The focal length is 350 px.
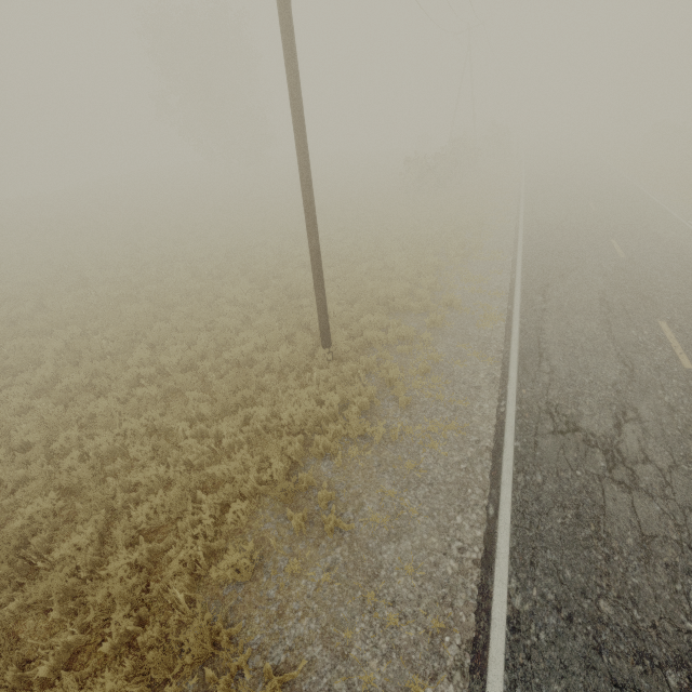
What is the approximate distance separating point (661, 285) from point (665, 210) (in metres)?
11.5

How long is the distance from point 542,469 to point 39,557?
28.1 feet

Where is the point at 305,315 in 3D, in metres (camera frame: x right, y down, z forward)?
(-1.35, -1.02, 11.50)

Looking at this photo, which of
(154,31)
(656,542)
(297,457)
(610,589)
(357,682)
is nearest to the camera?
(357,682)

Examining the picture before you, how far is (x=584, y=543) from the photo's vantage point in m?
5.02

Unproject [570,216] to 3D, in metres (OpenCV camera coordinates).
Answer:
(11.92, -6.86, 18.38)

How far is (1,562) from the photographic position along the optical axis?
5.70 metres

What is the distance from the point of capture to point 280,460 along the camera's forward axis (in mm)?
6555

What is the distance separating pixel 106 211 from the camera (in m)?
25.6

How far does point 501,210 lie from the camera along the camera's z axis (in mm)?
20906

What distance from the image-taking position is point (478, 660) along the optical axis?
163 inches

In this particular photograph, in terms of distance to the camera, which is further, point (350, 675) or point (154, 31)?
point (154, 31)

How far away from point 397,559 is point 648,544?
11.7ft

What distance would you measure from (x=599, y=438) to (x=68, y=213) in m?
34.3

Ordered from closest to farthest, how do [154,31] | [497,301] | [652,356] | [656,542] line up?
[656,542]
[652,356]
[497,301]
[154,31]

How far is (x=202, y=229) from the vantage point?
2130 cm

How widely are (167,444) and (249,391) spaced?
1.96 meters

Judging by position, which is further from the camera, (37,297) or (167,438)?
(37,297)

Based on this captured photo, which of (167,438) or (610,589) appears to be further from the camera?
(167,438)

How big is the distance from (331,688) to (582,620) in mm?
3177

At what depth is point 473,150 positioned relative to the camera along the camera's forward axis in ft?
95.8
